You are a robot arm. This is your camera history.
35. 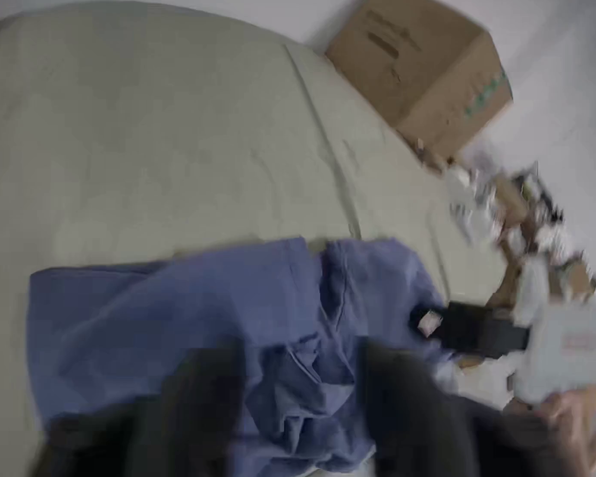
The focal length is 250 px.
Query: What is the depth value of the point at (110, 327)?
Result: About 11.9 centimeters.
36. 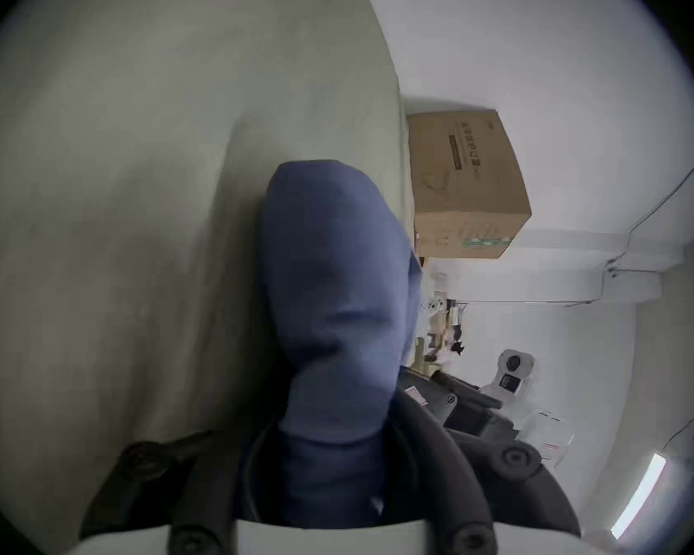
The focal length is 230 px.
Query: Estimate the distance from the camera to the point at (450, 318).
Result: That's 266.4 centimeters.
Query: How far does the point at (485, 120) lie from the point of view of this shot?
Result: I'd estimate 83.4 centimeters.
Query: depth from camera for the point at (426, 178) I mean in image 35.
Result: 73.5 centimeters or so.
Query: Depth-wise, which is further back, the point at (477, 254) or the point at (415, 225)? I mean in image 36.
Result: the point at (477, 254)
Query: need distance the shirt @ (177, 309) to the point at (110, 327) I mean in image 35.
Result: I'd say 4.9 centimeters.
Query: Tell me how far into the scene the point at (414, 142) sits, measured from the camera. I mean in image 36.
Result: Its depth is about 92.2 centimeters.
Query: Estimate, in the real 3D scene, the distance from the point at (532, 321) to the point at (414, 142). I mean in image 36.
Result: 314.4 centimeters or so.
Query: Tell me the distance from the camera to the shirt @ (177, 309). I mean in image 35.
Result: I'd say 14.8 centimeters.
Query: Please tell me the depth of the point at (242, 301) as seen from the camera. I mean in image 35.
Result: Its depth is about 17.1 centimeters.
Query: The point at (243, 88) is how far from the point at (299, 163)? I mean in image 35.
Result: About 18.6 centimeters apart.
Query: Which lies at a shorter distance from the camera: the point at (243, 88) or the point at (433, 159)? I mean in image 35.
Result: Closer: the point at (243, 88)
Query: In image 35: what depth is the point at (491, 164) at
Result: The depth is 109.9 centimeters.
